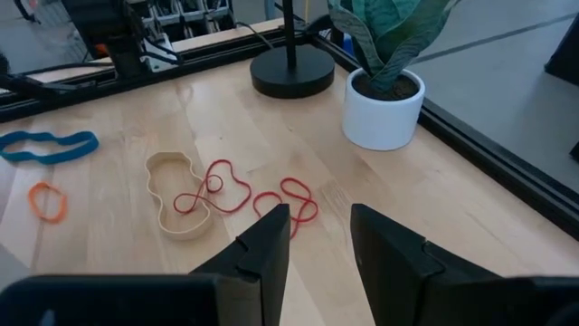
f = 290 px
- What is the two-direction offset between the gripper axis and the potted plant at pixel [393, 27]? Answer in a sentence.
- The in-plane displacement from the gripper axis to the potted plant at pixel [393, 27] amounts to 9.1 cm right and 8.2 cm up.
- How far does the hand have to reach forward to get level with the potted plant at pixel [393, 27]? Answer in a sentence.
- Measured along the approach axis, the fingertips are short of the potted plant at pixel [393, 27] by 22.4 cm.
